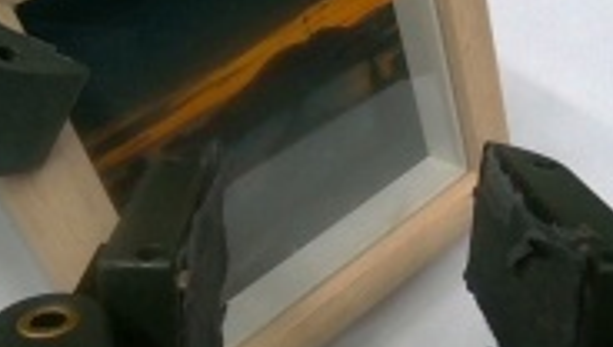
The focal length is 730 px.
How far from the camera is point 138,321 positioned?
7.4 cm

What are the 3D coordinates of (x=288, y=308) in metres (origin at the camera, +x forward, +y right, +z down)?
(0.169, -0.004, 0.031)

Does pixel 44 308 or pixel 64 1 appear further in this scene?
pixel 64 1

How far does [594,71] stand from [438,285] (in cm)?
10.5

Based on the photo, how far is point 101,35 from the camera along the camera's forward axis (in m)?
0.110

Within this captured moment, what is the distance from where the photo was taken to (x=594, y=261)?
6.7 centimetres

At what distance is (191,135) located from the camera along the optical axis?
140mm

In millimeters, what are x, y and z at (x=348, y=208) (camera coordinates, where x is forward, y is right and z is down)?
(180, 10, 9)

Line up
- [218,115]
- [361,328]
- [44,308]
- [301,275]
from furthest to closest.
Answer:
[361,328]
[301,275]
[218,115]
[44,308]

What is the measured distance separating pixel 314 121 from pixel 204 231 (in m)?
0.083

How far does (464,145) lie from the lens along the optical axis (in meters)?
0.188

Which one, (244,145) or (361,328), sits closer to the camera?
(244,145)

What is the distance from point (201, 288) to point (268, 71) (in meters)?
0.076

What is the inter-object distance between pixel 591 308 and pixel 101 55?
3.11 inches

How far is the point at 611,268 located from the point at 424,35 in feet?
0.374

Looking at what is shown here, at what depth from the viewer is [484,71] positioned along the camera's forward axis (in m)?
0.180

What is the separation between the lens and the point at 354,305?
17.4 centimetres

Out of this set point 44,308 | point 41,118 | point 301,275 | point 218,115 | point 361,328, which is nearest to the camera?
point 44,308

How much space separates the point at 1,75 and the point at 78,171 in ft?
0.073

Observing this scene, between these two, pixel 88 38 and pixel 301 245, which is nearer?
pixel 88 38

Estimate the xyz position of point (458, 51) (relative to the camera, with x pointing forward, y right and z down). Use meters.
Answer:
(0.173, 0.036, -0.029)

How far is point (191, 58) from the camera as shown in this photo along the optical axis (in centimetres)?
13.1

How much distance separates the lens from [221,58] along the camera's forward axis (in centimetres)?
14.0
